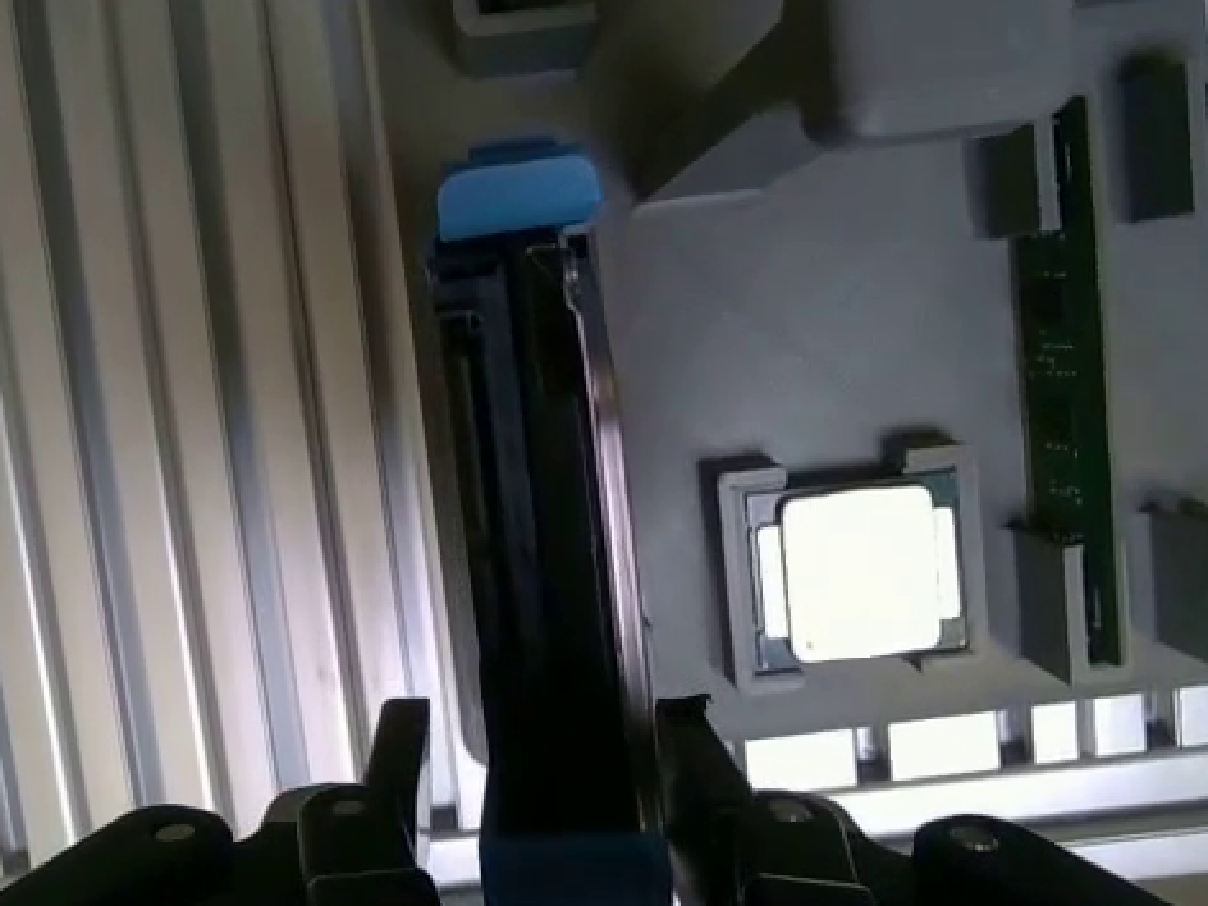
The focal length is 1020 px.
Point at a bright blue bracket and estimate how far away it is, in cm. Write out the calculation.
Position in the image: (515, 182)
Edge pixels: (438, 196), (598, 176)
Size in pixels = √((598 − 438)² + (196 − 176)²) = 161 px
True size ≈ 1.7 cm
Distance = focal length × true size / size in pixels = 1020 × 1.7 / 161 = 10.8 cm
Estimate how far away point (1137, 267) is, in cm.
26.8
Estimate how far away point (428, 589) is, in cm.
27.7
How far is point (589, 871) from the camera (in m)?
0.114
